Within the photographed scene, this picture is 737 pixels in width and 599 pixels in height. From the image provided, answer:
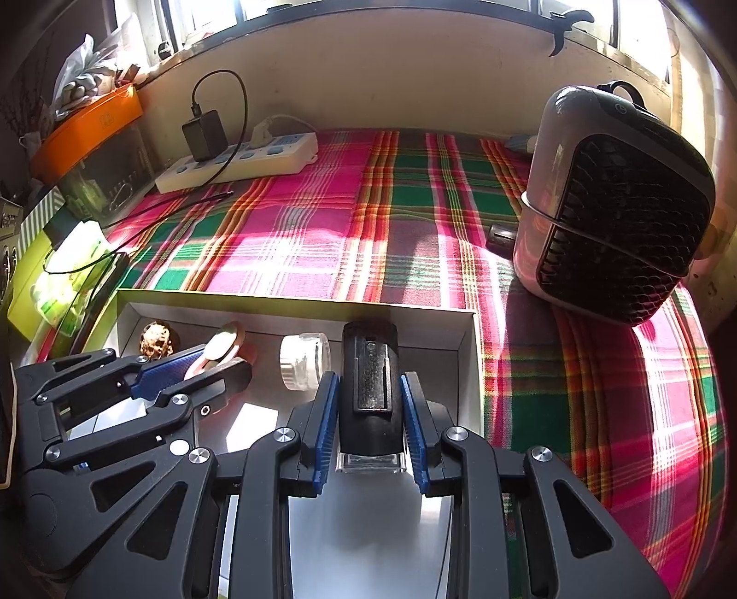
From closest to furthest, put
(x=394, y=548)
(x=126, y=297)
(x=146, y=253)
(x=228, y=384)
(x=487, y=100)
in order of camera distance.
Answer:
1. (x=394, y=548)
2. (x=228, y=384)
3. (x=126, y=297)
4. (x=146, y=253)
5. (x=487, y=100)

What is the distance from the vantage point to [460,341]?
0.135 m

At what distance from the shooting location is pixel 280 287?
182mm

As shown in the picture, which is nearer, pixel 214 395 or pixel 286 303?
pixel 214 395

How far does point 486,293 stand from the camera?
0.167 metres

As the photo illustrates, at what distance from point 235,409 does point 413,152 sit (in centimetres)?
31.6

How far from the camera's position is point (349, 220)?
220mm

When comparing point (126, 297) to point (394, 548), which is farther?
point (126, 297)

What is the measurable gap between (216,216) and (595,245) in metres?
0.309

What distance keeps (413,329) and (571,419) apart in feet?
0.334

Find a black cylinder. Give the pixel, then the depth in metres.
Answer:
(369, 368), 0.116 metres

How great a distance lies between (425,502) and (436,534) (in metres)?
0.017

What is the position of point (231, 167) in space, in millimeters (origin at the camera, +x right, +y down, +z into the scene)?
(-165, -172, 285)

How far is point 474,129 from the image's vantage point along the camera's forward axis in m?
0.327

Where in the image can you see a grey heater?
(612, 207)

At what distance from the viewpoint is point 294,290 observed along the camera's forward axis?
18.0 cm

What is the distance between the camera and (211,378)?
0.369 feet

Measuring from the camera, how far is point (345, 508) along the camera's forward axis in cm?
10.2

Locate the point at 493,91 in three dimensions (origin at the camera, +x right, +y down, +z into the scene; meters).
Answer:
(0.173, -0.294, 0.271)
